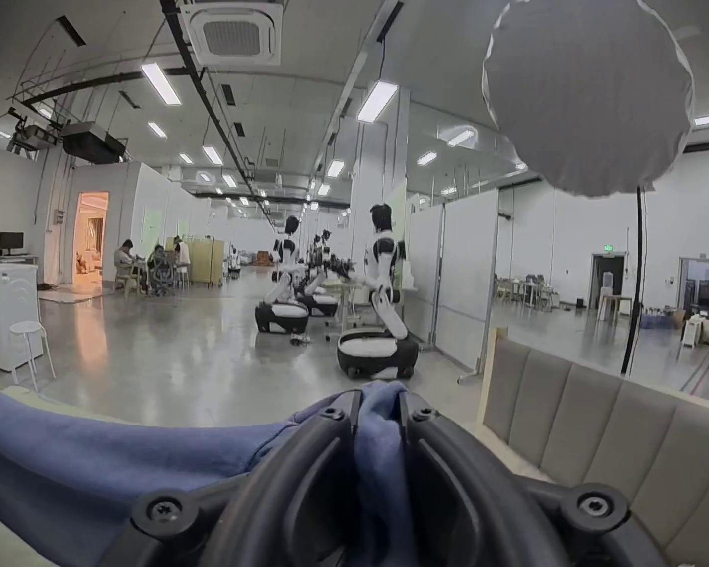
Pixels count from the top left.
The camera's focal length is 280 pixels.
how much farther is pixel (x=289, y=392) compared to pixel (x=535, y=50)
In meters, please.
about 1.51 metres
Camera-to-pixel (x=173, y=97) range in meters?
about 3.31 metres
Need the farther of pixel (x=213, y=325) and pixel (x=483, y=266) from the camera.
pixel (x=213, y=325)
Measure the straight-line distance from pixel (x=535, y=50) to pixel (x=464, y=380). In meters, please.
about 2.52 metres
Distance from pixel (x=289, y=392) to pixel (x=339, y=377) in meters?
about 0.53 metres
